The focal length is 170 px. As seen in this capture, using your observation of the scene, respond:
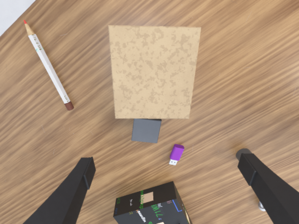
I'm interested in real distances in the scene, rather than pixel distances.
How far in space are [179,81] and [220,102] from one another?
125 millimetres

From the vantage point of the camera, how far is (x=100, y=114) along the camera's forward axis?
0.251m

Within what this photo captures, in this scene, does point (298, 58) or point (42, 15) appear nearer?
point (42, 15)

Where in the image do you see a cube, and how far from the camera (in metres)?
(146, 129), 0.223 metres

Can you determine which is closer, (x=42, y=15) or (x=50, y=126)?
(x=42, y=15)

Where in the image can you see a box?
(153, 70)

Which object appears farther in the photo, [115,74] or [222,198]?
[222,198]

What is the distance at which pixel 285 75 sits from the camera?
234mm

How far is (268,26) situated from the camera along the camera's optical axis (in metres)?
0.207

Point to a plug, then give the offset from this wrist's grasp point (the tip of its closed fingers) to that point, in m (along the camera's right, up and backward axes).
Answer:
[176, 154], offset (0.032, -0.036, -0.164)

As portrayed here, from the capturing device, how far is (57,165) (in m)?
0.288

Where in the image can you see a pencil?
(48, 66)

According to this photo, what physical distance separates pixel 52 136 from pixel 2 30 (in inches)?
40.63

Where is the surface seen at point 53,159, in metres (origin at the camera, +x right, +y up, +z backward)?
(-0.161, -0.080, -0.284)

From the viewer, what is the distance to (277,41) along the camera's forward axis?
0.215 m

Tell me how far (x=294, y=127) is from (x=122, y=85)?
286 millimetres

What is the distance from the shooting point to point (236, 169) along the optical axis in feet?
1.003

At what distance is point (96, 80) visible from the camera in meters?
0.229

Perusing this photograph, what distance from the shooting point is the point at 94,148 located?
0.907 feet

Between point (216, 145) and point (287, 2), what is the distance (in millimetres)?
207

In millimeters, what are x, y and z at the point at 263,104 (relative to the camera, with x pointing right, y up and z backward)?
(169, 11, -252)
